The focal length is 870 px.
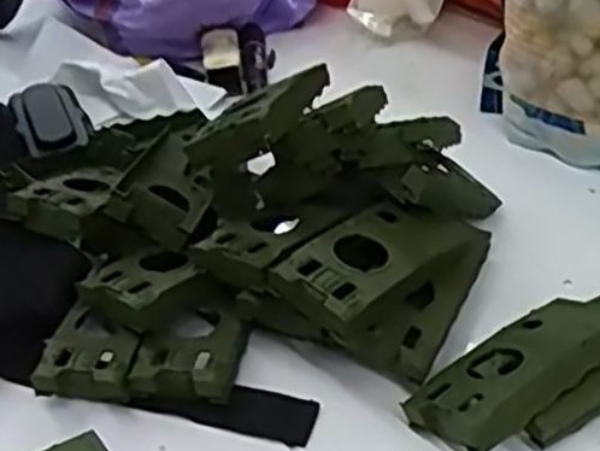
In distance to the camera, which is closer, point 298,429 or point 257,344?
point 298,429

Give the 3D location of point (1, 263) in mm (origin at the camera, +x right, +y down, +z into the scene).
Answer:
(-159, 20, 462)

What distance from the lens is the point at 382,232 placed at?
42.1 centimetres

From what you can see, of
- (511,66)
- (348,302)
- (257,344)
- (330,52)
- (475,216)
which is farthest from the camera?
(330,52)

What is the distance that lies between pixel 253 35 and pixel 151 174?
8.95 inches

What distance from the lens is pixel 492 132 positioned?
58.4 centimetres

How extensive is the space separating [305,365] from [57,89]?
31.2 cm

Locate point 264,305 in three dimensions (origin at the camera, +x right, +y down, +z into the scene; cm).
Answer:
(-1.7, 3.8, 41.5)

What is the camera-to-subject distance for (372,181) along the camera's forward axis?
45.1 centimetres

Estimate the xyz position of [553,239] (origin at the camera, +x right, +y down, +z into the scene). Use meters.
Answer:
(0.143, 0.008, 0.489)

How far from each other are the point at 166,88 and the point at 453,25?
0.763 ft

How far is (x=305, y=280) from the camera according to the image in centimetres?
38.8

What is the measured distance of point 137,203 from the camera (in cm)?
45.0

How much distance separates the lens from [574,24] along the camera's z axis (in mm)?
493

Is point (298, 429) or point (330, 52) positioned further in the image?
point (330, 52)

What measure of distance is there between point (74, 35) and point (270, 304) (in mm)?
357

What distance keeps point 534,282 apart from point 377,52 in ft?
0.939

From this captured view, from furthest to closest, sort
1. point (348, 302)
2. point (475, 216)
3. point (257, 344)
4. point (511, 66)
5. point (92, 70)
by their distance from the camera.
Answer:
point (92, 70) > point (511, 66) > point (475, 216) > point (257, 344) > point (348, 302)

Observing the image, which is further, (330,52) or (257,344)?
(330,52)

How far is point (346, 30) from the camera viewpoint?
71.3cm

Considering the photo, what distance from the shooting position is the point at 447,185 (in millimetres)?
449

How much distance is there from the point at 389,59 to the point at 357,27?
5.5 centimetres

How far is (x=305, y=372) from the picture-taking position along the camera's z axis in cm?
42.7
